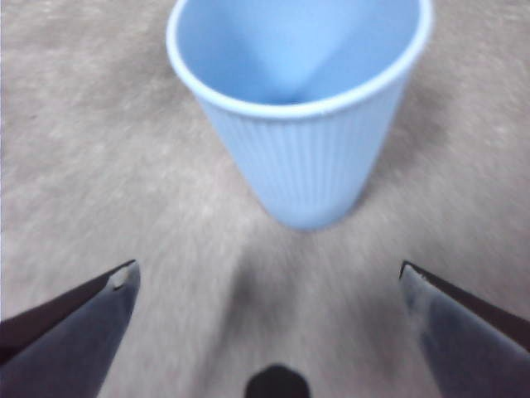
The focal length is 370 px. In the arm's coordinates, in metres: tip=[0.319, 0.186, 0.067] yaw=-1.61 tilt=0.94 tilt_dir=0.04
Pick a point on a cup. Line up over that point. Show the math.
Cup: at (302, 109)
Going straight down, the gripper lands at: (281, 309)
Error right in the image ~ 0.013 m
Error up in the image ~ 0.023 m
Image right, in the arm's axes = (cos(yaw), sin(yaw)) = (cos(-1.61), sin(-1.61)) = (-0.039, -0.999)
Image up, in the arm's axes = (-sin(yaw), cos(yaw)) = (0.999, -0.039)
Move = error right * image right + error up * image up = 0.013 * (-0.039, -0.999) + 0.023 * (0.999, -0.039) = (0.022, -0.014) m
New position = tip + move = (0.319, 0.186) + (0.022, -0.014) = (0.341, 0.172) m
Length of the move = sqrt(0.022**2 + (-0.014)**2) = 0.026 m
Lined up already (within 0.02 m)? 0.026 >= 0.02, so no
